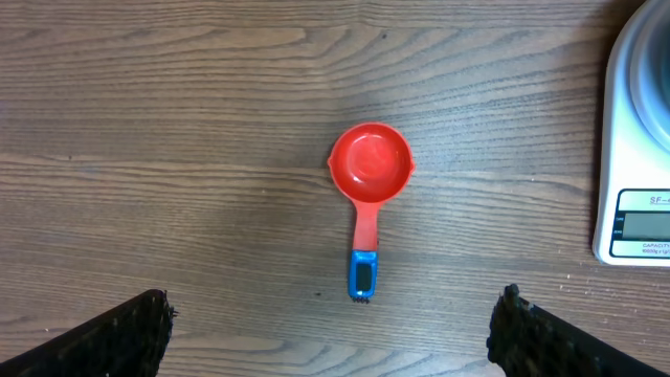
Operator: How far should you strafe to line up with the scale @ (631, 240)? Measure in cm. Reply in plain English.
Robot: Lining my fingers up with the scale takes a sideways move of 23.0 cm to the right.
Operator: gripper has to go right for the scoop? True or false?
Robot: true
Operator: Along the approach axis only, how far from the fingertips to the scale? Measure in cm. Reply in plain English.
Robot: Looking down the gripper's axis, the fingertips are behind the scale by 14.8 cm.
Operator: Let me know the depth of the scoop. Measure in cm. Reply in plain English.
Robot: From the lens, the scoop is about 29.2 cm away.
